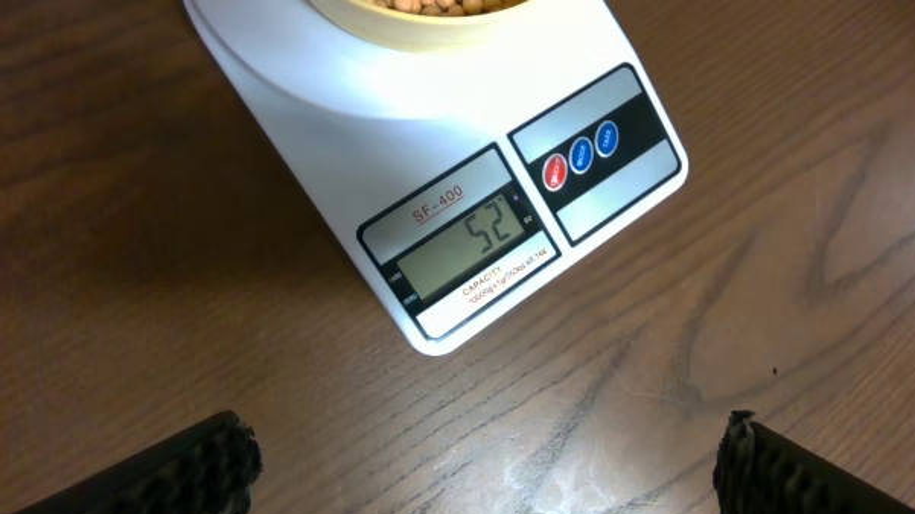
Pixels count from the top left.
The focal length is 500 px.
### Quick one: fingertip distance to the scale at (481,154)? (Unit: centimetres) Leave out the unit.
13.1

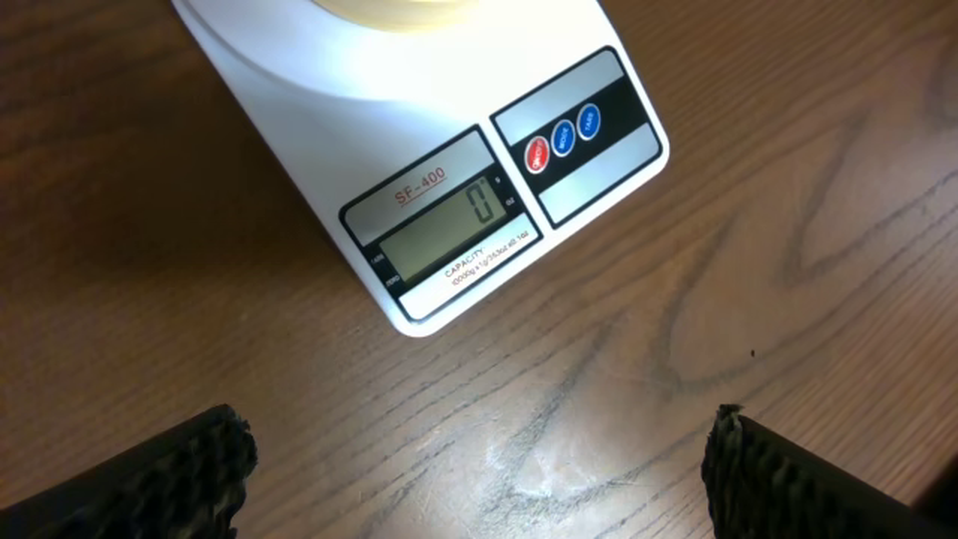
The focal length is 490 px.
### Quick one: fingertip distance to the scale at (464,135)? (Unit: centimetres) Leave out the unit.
13.5

